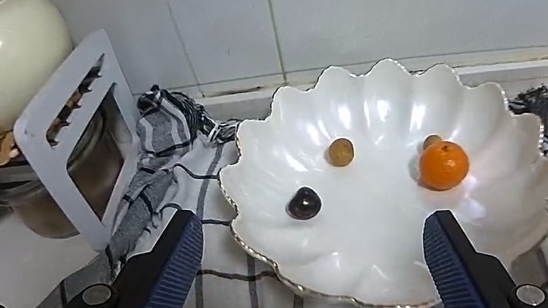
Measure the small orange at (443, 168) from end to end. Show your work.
Actual size ≈ 4.5 cm
Edge pixels: (443, 141), (443, 190)
Size in pixels = 190 - 141 = 49 px
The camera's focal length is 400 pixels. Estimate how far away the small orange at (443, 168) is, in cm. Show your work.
Distance from the camera = focal length × actual size / size in pixels = 400 × 4.5 / 49 = 36.7 cm
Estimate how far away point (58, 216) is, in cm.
34.6
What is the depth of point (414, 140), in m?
0.414
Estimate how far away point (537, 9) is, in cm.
41.2
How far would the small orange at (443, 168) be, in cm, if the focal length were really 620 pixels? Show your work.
Distance from the camera = focal length × actual size / size in pixels = 620 × 4.5 / 49 = 56.9 cm
